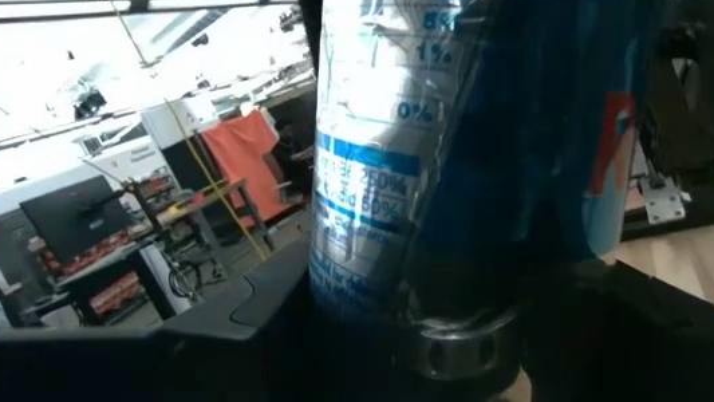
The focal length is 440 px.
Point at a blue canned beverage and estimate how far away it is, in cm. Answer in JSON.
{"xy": [490, 14], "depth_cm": 6.3}
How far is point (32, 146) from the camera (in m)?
3.98
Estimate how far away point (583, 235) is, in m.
0.07
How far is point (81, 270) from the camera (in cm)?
272.3
